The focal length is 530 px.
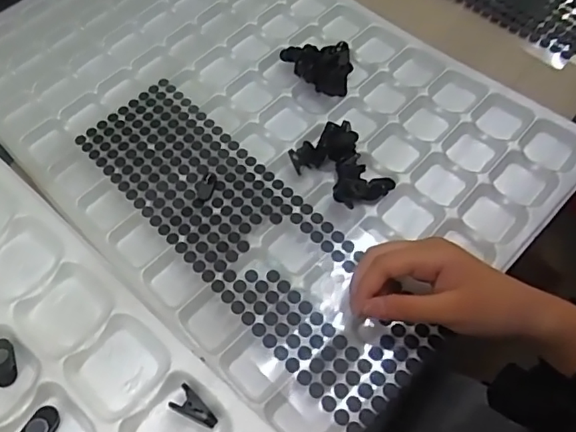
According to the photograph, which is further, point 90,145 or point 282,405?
point 90,145

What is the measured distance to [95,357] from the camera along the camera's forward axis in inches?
10.39

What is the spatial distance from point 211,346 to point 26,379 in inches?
5.84

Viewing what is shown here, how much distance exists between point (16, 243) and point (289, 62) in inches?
12.25

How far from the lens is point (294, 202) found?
0.433 meters

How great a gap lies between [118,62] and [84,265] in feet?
0.965

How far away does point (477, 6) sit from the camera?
554mm

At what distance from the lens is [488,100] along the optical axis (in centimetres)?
48.5

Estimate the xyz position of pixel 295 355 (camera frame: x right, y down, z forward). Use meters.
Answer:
(0.004, 0.095, 0.375)

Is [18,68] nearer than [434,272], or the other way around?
[434,272]

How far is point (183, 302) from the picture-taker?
1.299ft

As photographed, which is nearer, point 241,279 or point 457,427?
point 241,279

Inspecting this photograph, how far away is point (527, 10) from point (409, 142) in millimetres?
218

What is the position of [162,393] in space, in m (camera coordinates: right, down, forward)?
(-0.060, 0.084, 0.255)

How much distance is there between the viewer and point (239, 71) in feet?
1.633

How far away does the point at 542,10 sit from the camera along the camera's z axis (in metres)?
0.563

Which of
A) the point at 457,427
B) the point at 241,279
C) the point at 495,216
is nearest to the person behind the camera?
the point at 241,279

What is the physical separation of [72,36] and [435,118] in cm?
36.3

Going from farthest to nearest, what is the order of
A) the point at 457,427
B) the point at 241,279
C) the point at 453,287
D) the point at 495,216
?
the point at 457,427 → the point at 495,216 → the point at 241,279 → the point at 453,287

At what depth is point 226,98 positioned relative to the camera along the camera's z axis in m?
0.484

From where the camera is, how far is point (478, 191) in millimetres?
444

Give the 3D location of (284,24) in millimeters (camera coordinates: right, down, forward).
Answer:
(-4, -195, 535)

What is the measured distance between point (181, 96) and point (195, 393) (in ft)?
0.976
